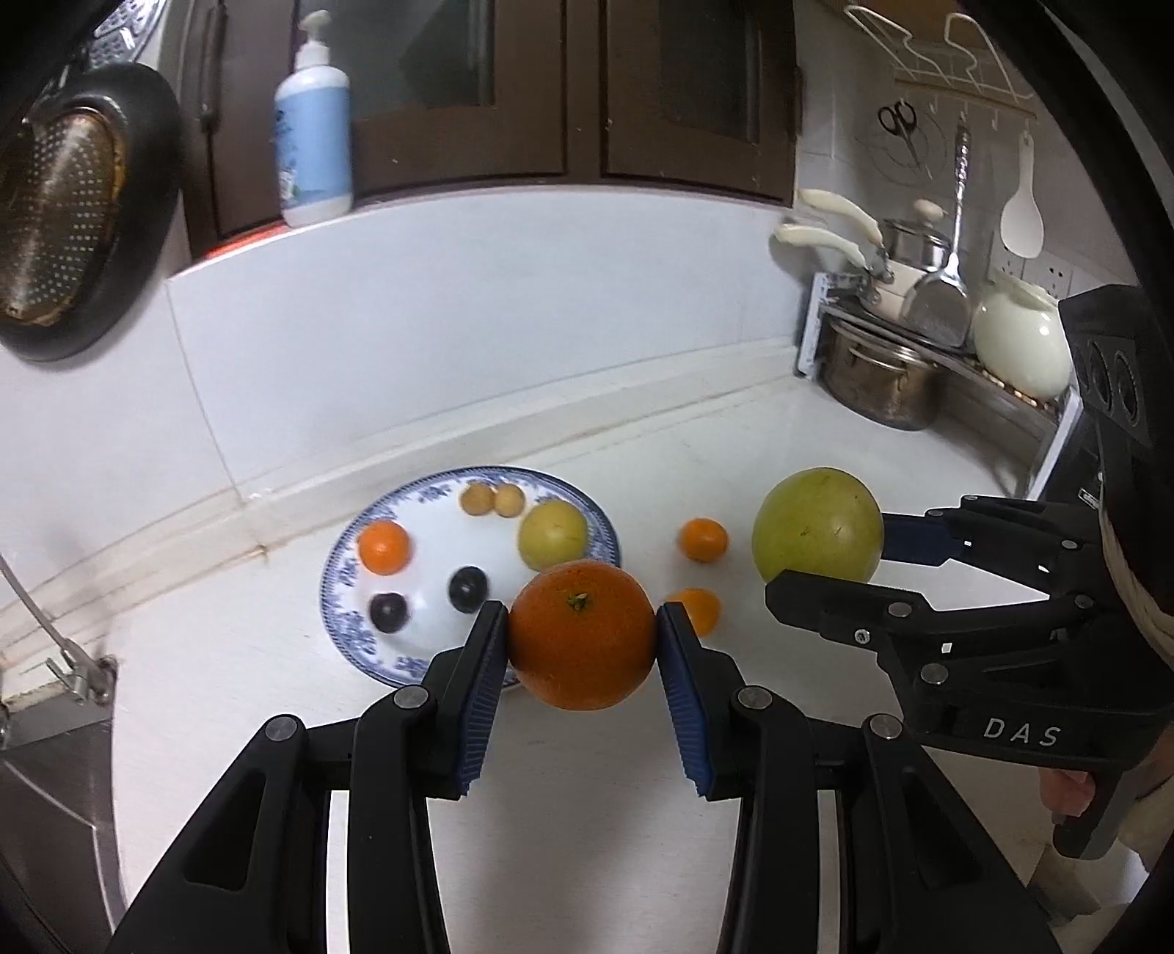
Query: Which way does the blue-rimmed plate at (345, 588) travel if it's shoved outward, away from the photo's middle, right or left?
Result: left
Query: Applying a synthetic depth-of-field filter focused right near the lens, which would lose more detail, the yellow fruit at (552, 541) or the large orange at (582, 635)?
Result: the yellow fruit
